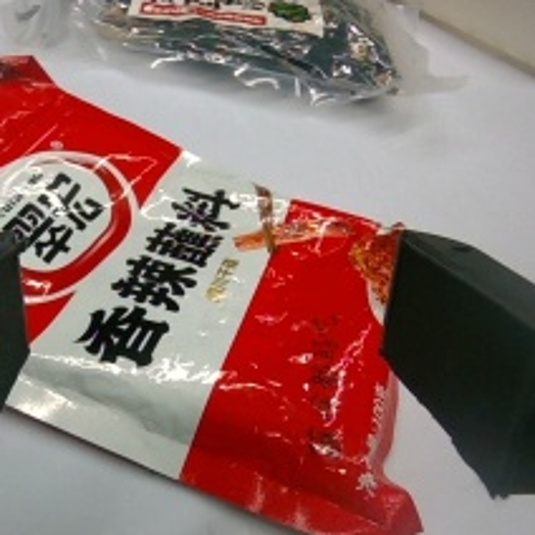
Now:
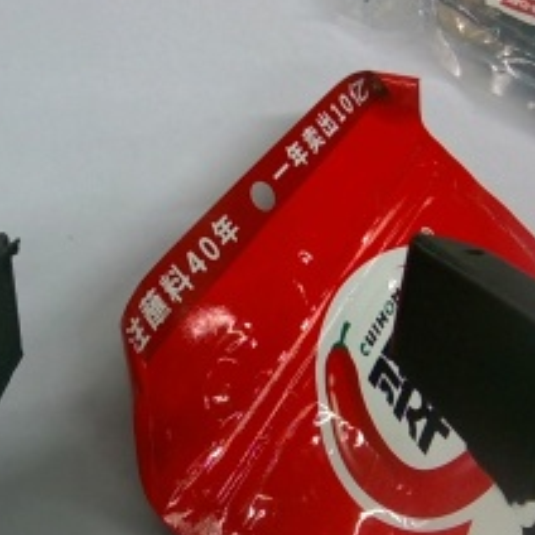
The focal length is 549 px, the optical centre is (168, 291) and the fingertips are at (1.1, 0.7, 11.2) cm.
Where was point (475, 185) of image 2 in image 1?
[102, 113]
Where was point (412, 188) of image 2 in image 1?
[41, 120]
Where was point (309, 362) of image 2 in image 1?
out of view
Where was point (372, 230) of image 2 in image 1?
[5, 147]
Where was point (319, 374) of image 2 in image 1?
out of view
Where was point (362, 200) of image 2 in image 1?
out of view
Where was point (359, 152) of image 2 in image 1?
out of view
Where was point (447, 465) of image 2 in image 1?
[63, 266]
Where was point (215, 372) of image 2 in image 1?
out of view
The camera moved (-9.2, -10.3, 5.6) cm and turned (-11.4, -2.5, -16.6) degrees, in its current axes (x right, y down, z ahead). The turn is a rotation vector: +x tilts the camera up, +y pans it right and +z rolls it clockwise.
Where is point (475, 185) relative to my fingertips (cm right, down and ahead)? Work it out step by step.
In image 1: (102, 113)
Lens distortion: small
Without the rotation = (102, 113) rotated by (11.4, 2.5, 16.6) degrees = (196, -25)
Shift in x = 196 - 475 = -279 px
Pixels from centre = 196 - 168 = 28 px
Depth = (focal length * move right - pixels from centre * move ahead) / shift = (549 * (-9.2) - 28 * 5.6) / (-279) = (-5050.8 - 156.8) / (-279) = -5207.6 / (-279) = 18.7 cm
Right of the camera ~ 10.6 cm
Down from the camera ~ -3.7 cm
Offset = (right, down, depth) - fingertips = (10.6, -3.7, 18.7) - (1.1, 0.7, 11.2) = (9.5, -4.4, 7.5) cm
If I closed now, would that point be between the fingertips? no
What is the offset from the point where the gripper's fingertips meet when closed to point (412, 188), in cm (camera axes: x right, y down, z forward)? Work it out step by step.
In image 1: (41, 120)
Lens distortion: small
Without the rotation = (41, 120) rotated by (11.4, 2.5, 16.6) degrees = (130, -36)
Shift in x = 130 - 412 = -282 px
Pixels from centre = 130 - 168 = -38 px
Depth = (focal length * move right - pixels from centre * move ahead) / shift = (549 * (-9.2) - (-38) * 5.6) / (-282) = (-5050.8 - (-212.8)) / (-282) = -4838 / (-282) = 17.2 cm
Right of the camera = (x - centre x) * depth / focal length = (412 - 168) * 17.2 / 549 = 7.6 cm
Down from the camera = (y - centre y) * depth / focal length = (188 - 291) * 17.2 / 549 = -3.2 cm
Offset = (right, down, depth) - fingertips = (7.6, -3.2, 17.2) - (1.1, 0.7, 11.2) = (6.5, -3.9, 6.0) cm
If I closed now, would that point be between the fingertips? no
